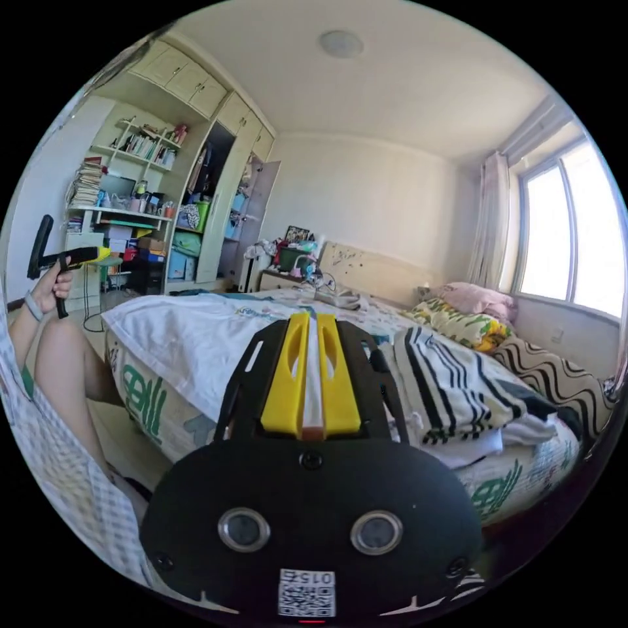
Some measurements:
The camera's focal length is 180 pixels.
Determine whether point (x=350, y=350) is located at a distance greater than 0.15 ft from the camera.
yes
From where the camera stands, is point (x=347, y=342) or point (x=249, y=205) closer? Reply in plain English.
Comparing point (x=347, y=342) with point (x=249, y=205), the nearer to the camera is point (x=347, y=342).
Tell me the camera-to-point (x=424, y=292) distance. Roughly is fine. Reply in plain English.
Relative to the camera, point (x=424, y=292) sits at a depth of 6 ft.
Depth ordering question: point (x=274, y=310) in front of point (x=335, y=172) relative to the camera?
yes
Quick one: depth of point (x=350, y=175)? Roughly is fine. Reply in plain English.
The range from the camera to point (x=350, y=175) is 6 ft.
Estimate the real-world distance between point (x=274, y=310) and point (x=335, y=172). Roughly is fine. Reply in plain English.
The vector from point (x=274, y=310) to point (x=335, y=172) has a length of 8 ft.
